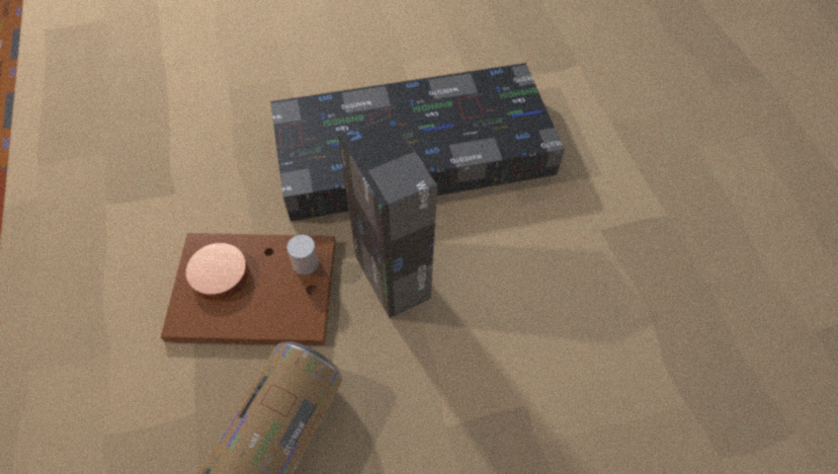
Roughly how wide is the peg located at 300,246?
21 mm
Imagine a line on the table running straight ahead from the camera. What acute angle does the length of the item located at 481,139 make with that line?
77°
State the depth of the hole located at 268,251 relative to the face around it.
6 mm
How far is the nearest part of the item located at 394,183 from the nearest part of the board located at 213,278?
18 mm
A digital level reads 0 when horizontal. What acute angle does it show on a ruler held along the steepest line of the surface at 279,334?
2°
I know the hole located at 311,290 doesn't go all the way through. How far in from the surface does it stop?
4 mm
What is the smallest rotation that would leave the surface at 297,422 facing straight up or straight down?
46°
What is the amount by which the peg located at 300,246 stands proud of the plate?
27 mm
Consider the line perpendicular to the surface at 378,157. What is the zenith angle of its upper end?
0°
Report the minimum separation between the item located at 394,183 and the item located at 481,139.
37 mm
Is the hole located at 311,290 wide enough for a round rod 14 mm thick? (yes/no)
no
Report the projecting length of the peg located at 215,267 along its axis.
11 mm
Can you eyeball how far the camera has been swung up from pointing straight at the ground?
32°
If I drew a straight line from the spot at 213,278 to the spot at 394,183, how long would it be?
195 mm
